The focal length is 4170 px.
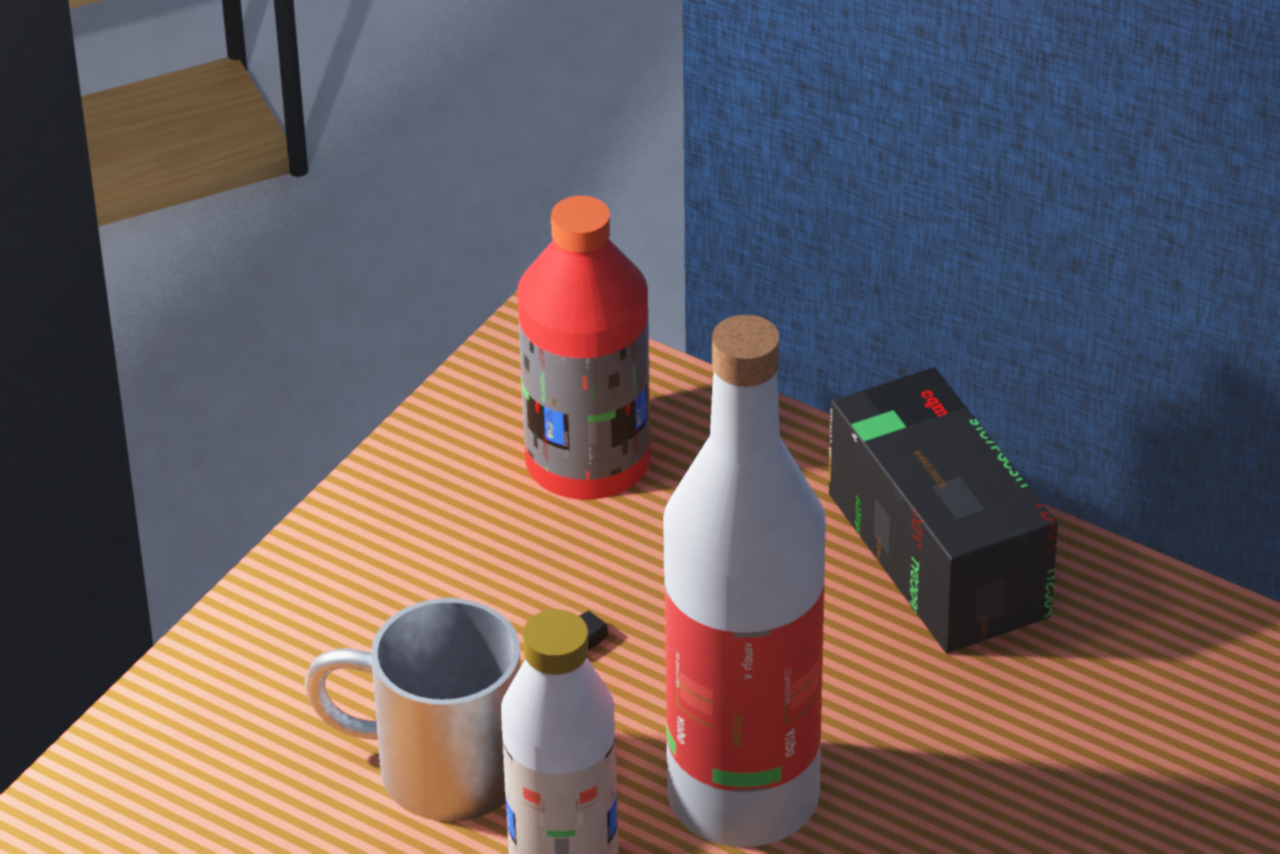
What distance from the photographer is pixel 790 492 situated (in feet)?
6.313

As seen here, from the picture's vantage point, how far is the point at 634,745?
2.104 meters

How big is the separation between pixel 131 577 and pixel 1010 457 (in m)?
0.630

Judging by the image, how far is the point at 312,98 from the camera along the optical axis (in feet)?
11.931

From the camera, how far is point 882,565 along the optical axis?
7.198 ft

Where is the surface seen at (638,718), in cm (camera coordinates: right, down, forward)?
(-0.1, 14.8, 211.8)

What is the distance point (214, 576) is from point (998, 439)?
0.888m

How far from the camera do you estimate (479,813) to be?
2.068m

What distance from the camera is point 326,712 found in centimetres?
207.8

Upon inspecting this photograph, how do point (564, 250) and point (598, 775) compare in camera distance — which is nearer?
point (598, 775)

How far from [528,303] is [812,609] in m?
0.289

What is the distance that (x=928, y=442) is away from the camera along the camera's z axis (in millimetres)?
2165

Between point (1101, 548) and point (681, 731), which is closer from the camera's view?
point (681, 731)

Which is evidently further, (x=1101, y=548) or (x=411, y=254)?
(x=411, y=254)

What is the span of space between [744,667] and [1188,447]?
21.03 inches

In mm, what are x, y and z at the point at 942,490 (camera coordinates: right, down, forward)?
(155, 33, 2138)

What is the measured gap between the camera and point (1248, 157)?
7.413 feet
